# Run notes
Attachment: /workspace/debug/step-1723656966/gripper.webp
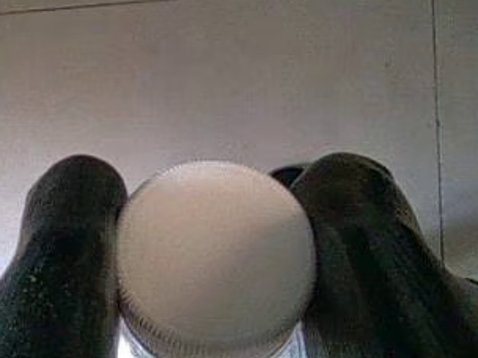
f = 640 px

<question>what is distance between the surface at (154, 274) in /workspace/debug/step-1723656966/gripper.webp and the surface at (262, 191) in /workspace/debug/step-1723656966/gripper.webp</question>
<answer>20 mm.</answer>
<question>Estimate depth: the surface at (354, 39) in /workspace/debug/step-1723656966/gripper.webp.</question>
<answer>646 mm.</answer>
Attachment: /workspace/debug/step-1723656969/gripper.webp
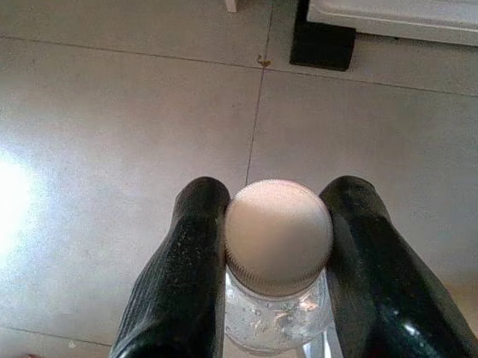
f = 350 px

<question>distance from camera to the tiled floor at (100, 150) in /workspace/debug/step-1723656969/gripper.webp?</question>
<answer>715 mm.</answer>
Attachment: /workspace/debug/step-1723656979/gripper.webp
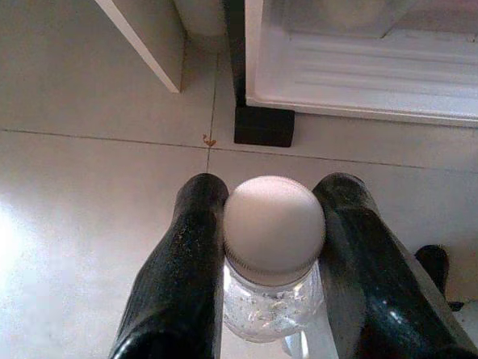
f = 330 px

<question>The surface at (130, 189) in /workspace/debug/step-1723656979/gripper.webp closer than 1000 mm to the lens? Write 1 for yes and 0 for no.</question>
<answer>1</answer>
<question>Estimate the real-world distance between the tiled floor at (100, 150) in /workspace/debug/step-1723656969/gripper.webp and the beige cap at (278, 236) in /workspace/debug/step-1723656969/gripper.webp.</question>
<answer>699 mm.</answer>
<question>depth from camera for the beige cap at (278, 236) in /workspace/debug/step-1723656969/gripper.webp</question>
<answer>82 mm.</answer>
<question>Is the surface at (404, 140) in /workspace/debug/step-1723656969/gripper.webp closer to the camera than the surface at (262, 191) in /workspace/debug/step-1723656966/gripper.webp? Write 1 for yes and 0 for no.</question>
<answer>0</answer>
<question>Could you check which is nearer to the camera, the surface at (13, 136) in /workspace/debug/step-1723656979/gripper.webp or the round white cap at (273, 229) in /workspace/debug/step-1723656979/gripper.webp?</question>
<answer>The round white cap at (273, 229) in /workspace/debug/step-1723656979/gripper.webp.</answer>
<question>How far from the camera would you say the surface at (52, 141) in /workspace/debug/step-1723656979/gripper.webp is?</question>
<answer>680 mm.</answer>
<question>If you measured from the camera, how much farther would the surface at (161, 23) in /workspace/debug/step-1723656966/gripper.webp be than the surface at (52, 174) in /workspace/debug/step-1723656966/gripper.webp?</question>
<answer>540 mm.</answer>
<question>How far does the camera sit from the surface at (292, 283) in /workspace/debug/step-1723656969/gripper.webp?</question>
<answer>76 mm.</answer>
